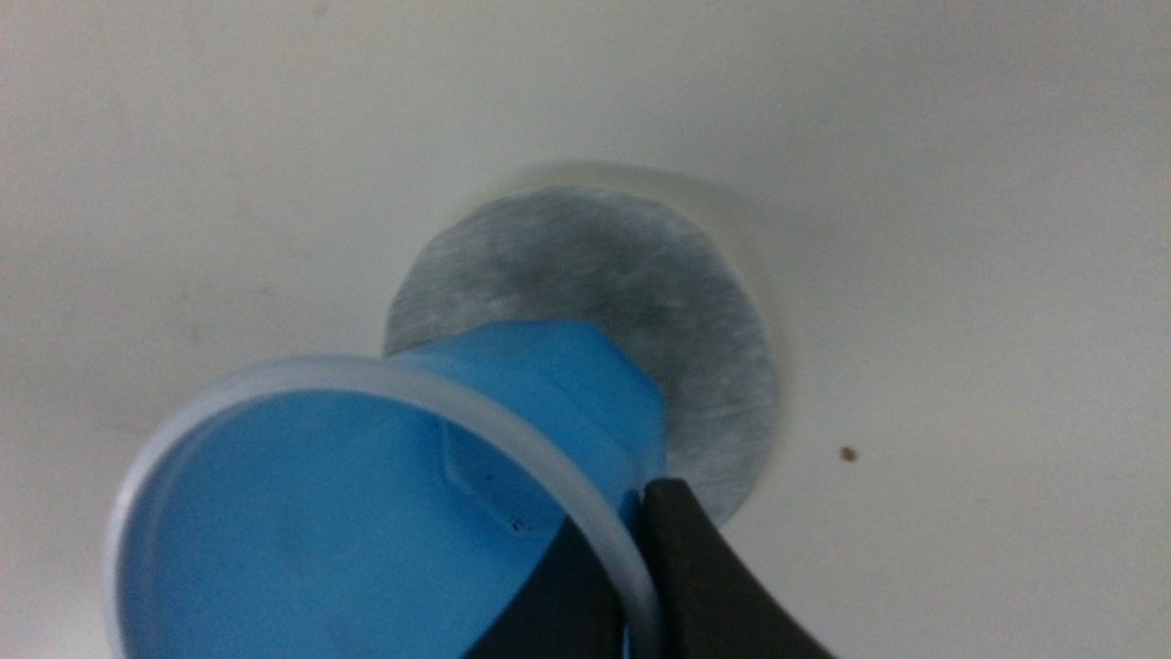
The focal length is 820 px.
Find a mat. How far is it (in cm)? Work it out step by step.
Location: (613, 295)
Opposite edges: (440, 236), (776, 407)
Size in pixels = √((776 - 440)² + (407 - 236)²) = 377 px
Real size ≈ 8.1 cm
Depth = focal length × real size / size in pixels = 820 × 8.1 / 377 = 17.6 cm
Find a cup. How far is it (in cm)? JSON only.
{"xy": [350, 504], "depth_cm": 16.8}
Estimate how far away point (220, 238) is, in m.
0.194
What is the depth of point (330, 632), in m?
0.157
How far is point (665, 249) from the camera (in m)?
0.172
